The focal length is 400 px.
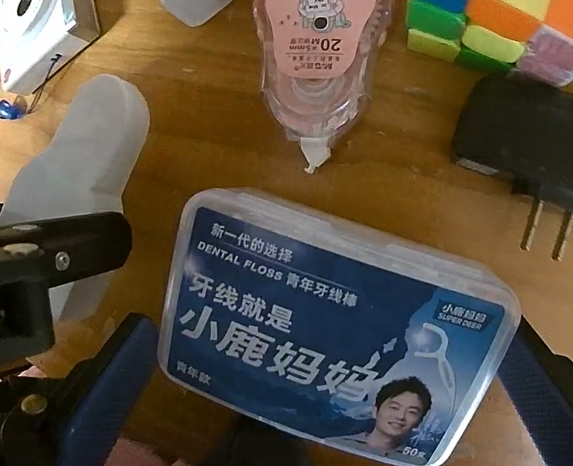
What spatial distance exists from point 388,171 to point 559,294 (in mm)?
78

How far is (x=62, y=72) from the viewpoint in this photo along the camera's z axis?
0.527ft

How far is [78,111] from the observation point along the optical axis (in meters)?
0.120

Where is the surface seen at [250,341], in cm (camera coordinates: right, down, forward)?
(-1.0, 2.8, 10.3)

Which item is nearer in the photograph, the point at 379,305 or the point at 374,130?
the point at 379,305

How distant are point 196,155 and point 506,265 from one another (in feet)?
0.388

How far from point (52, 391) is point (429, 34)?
0.453 ft

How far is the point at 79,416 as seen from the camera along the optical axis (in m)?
0.069

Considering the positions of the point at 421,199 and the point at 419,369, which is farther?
the point at 421,199

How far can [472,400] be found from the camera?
91mm

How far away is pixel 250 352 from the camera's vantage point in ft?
0.339

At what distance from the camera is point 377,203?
132 millimetres

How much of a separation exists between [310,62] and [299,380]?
0.093 metres

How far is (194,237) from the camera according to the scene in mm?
103

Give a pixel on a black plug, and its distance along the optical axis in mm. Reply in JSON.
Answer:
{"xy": [534, 142], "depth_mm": 98}

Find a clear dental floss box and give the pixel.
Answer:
[339,320]

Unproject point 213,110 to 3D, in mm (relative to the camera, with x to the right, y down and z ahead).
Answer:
(-28, -45, 143)

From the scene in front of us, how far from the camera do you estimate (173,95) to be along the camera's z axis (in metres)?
0.147

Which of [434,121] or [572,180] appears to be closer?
[572,180]
